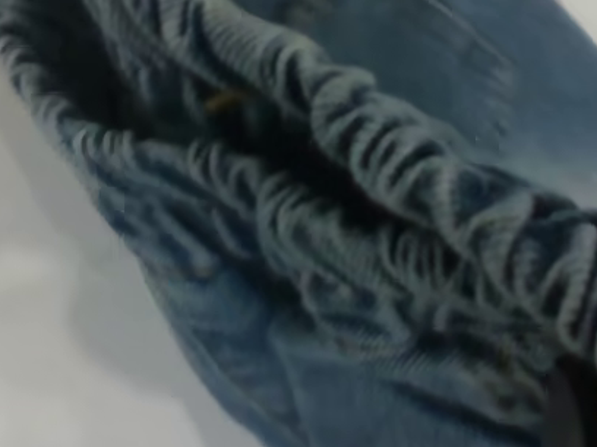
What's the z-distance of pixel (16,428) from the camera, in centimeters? 25.1 centimeters
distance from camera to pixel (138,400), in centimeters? 27.3 centimeters
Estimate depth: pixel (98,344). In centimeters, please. 26.1 centimeters
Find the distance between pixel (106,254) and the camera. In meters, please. 0.256 meters
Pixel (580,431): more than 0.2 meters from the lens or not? no
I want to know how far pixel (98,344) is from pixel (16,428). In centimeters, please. 3.1 centimeters
